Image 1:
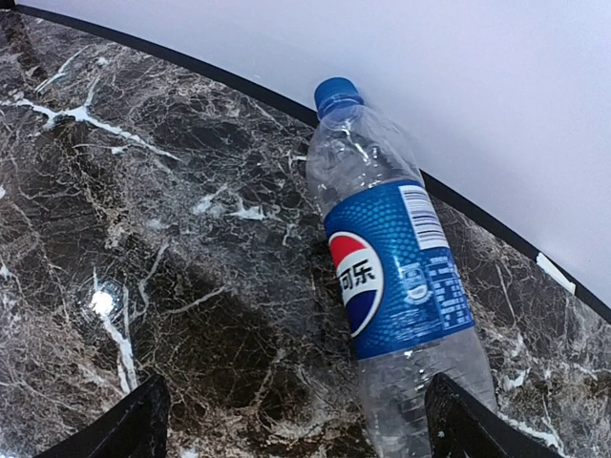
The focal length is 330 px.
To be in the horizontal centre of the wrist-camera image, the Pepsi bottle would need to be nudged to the left.
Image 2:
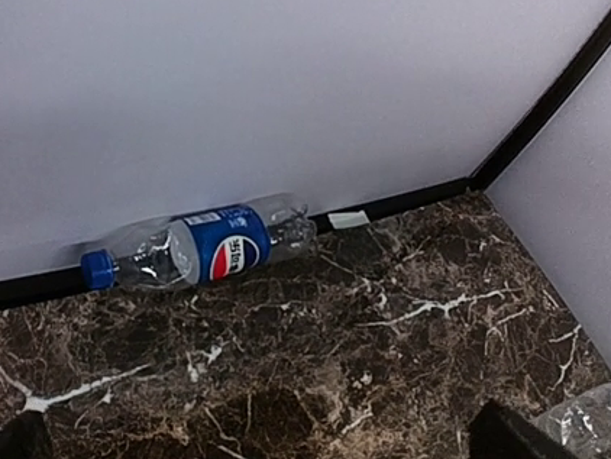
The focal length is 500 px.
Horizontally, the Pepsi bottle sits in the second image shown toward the left.
